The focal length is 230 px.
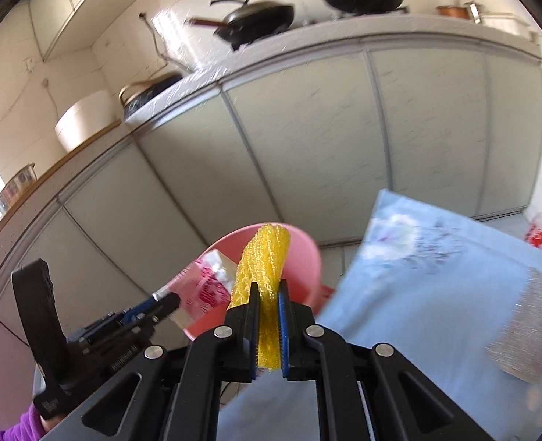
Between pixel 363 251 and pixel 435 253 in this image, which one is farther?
pixel 363 251

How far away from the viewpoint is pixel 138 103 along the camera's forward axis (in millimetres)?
675

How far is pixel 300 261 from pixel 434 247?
0.201 metres

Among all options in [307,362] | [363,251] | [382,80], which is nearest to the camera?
[307,362]

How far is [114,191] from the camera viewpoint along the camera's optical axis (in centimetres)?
58.8

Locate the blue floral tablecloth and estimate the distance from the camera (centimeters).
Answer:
[432,281], 19.9 centimeters

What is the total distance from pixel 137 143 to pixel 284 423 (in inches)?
34.42

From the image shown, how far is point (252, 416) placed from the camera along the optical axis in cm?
16.0

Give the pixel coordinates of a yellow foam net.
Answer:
(265, 259)

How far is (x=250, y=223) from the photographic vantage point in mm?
864

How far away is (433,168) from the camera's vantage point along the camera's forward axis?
565mm

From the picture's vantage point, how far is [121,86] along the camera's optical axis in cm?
104.3

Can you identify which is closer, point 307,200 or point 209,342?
point 209,342

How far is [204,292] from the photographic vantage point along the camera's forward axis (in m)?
0.216

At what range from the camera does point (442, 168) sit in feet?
1.820

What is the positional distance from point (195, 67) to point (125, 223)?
92.4 cm

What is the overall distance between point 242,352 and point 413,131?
0.676m

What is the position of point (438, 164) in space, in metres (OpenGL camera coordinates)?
(0.527, 0.181, -0.553)

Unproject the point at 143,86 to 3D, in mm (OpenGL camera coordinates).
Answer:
(-486, 523, -658)
